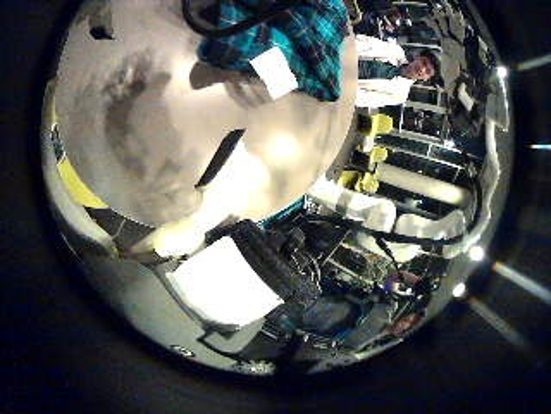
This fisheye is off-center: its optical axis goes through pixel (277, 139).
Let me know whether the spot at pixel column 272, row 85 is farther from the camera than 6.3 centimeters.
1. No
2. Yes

2

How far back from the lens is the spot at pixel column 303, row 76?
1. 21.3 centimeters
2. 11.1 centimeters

1

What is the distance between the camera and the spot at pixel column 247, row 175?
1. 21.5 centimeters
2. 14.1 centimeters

1

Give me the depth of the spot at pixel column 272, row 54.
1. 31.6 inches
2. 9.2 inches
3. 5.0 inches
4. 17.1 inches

3

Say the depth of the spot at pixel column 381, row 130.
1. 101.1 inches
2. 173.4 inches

1

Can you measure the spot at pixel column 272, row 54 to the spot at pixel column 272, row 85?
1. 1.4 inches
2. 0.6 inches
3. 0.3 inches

1

